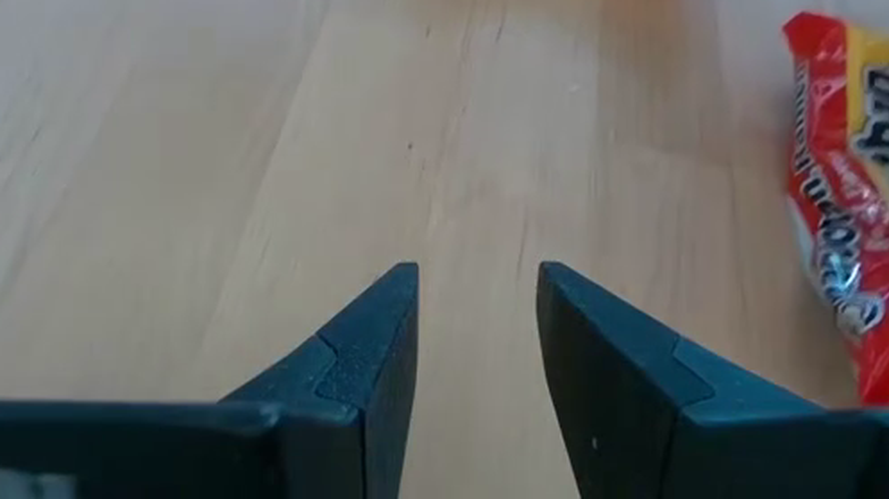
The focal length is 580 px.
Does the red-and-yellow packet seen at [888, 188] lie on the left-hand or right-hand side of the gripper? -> right
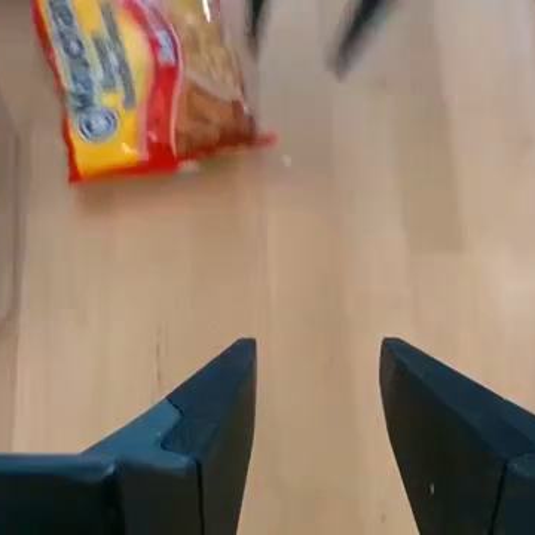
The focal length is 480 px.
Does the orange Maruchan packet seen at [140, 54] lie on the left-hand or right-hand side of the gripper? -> left
